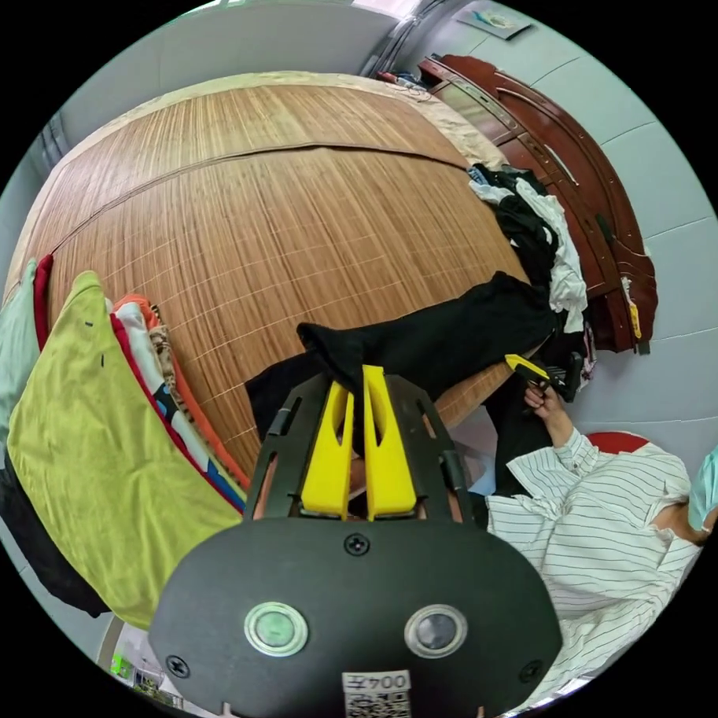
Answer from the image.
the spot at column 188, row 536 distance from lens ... 0.173 m
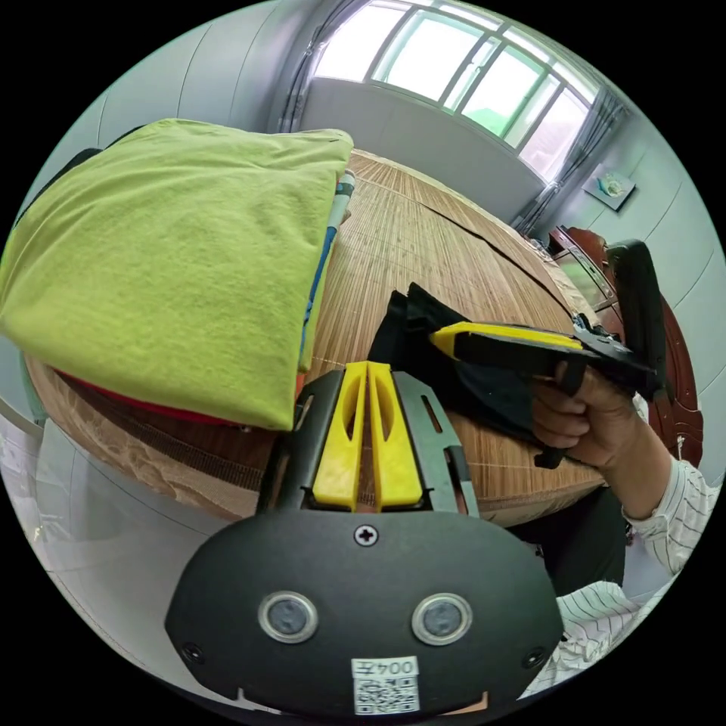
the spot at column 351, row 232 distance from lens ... 0.381 m
